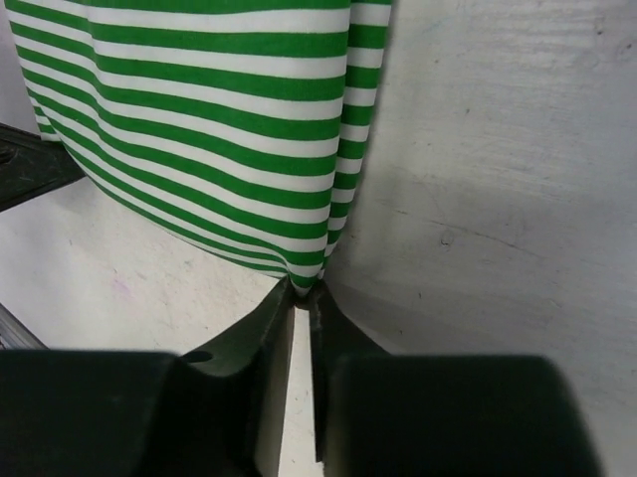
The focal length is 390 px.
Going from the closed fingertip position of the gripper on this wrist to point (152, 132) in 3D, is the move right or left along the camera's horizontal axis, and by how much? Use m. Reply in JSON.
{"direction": "left", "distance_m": 0.053}

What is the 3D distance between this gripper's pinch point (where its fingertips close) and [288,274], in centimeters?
1.1

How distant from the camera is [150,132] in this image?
0.138 meters

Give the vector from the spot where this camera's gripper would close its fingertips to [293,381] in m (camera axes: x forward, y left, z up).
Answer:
(0.035, 0.006, -0.048)

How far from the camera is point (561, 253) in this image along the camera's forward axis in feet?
0.310

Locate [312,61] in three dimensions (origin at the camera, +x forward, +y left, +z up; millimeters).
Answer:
(94, 2, 45)

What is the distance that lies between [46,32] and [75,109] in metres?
0.032

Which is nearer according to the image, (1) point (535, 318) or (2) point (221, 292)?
(1) point (535, 318)

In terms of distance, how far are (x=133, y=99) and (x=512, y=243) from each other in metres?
0.131

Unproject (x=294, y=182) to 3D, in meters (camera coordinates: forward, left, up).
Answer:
(0.112, 0.007, 0.018)

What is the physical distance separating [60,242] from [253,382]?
0.324 meters

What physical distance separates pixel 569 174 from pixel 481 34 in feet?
0.124

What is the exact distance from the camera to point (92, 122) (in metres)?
0.173

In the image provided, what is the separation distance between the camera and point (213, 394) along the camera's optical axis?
4.4 cm

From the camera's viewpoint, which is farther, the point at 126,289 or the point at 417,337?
the point at 126,289

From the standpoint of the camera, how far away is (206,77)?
11.3cm

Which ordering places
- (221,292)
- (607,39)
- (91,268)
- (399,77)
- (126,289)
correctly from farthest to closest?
(91,268), (126,289), (221,292), (399,77), (607,39)

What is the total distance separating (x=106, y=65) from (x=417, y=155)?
0.112 metres

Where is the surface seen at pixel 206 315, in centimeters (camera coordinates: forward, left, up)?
(21.2, 6.1, -3.9)

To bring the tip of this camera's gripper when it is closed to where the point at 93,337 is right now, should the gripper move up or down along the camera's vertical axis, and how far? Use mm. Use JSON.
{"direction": "down", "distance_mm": 70}

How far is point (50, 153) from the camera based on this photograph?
212 mm

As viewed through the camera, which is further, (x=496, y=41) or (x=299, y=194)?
(x=299, y=194)

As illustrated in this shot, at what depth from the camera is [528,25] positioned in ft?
0.271

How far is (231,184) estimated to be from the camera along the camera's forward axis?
4.90 inches

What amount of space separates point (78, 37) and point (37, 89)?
2.21 inches

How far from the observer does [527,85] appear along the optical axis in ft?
0.284

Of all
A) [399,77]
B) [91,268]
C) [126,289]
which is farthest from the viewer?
[91,268]
